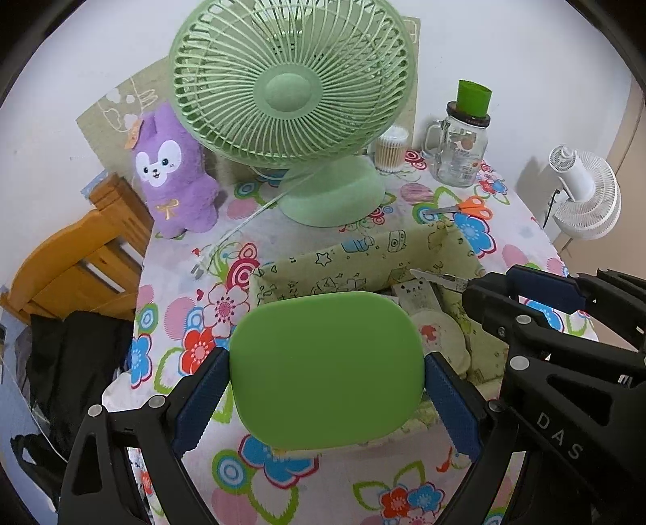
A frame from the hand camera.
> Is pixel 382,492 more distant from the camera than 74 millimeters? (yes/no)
Yes.
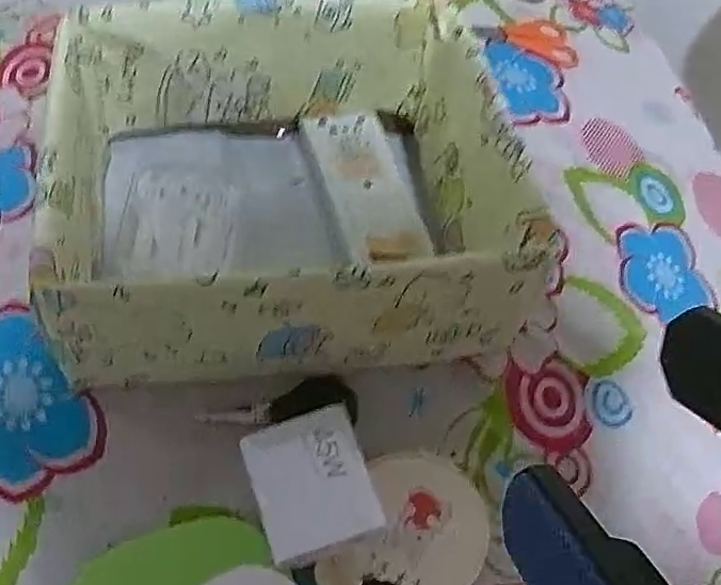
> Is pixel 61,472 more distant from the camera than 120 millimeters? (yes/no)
Yes.
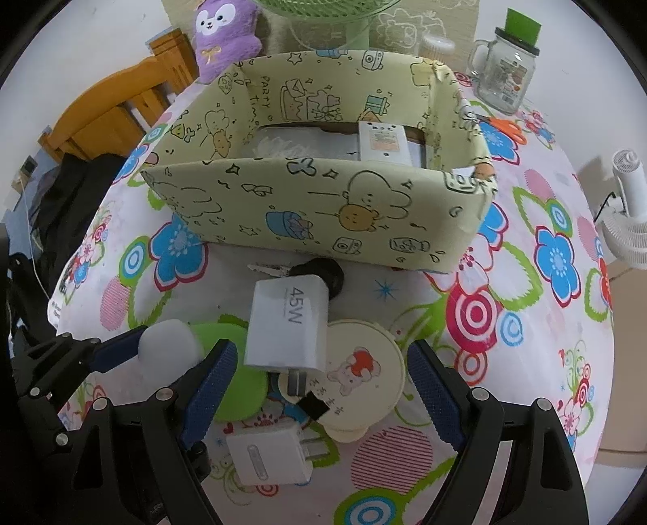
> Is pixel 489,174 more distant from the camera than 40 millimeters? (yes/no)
Yes.
